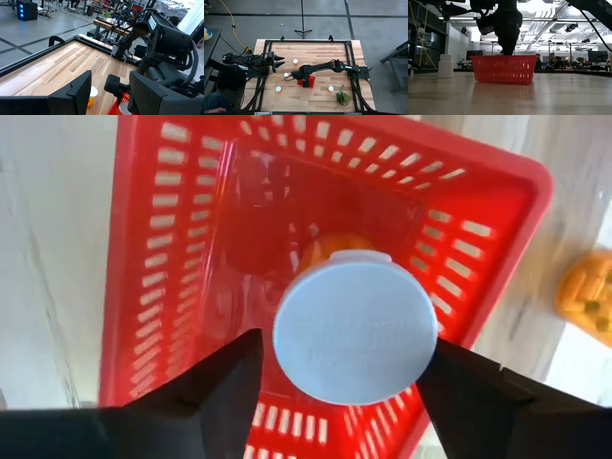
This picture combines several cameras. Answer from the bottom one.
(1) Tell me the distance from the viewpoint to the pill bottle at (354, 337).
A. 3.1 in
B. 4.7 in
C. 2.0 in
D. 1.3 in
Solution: A
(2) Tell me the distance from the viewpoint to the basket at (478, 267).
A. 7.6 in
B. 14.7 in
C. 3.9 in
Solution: C
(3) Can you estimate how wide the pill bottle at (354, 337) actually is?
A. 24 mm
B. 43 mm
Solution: B
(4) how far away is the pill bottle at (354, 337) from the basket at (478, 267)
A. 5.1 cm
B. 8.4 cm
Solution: A
